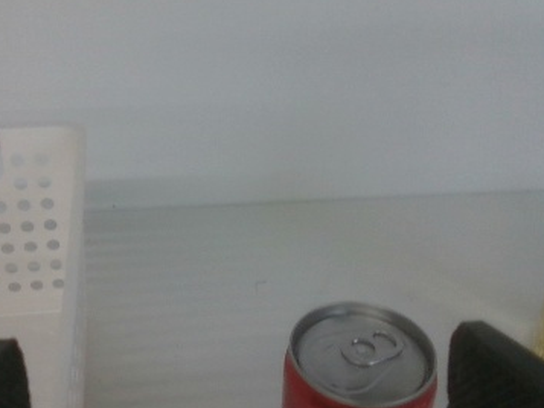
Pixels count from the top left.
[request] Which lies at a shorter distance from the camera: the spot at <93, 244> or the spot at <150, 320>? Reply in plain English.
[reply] Between the spot at <93, 244> and the spot at <150, 320>, the lens is nearest to the spot at <150, 320>.
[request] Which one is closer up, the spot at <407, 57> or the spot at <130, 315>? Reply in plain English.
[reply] Of the spot at <407, 57> and the spot at <130, 315>, the lower depth value goes to the spot at <130, 315>.
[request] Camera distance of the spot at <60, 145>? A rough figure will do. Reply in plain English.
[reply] The spot at <60, 145> lies at roughly 428 mm from the camera.
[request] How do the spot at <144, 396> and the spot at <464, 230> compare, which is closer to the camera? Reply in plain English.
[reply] Between the spot at <144, 396> and the spot at <464, 230>, the one closer to the camera is the spot at <144, 396>.
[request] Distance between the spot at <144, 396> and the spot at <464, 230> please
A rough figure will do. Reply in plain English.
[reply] Measured in 3D, the distance from the spot at <144, 396> to the spot at <464, 230> is 319 mm.
